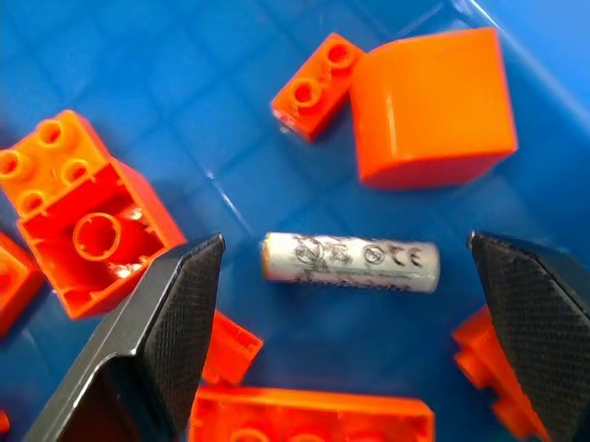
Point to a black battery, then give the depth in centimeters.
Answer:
no black battery in this image
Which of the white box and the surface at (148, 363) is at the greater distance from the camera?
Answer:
not in this picture
